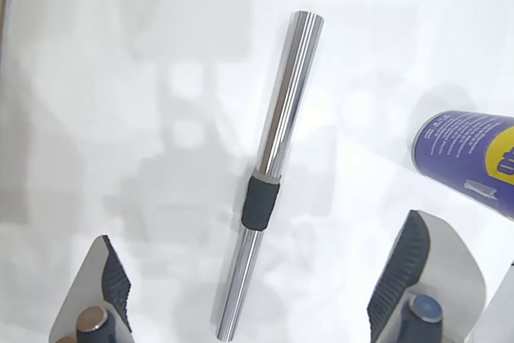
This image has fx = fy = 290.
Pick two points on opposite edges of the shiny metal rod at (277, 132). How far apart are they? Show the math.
Actual size: about 23.0 cm
Edge pixels: (221, 340), (310, 12)
Size in the image = sqrt((310 - 221)^2 + (340 - 12)^2) = 340 px
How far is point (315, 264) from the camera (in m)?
0.225
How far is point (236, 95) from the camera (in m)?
0.174
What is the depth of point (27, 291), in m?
0.218
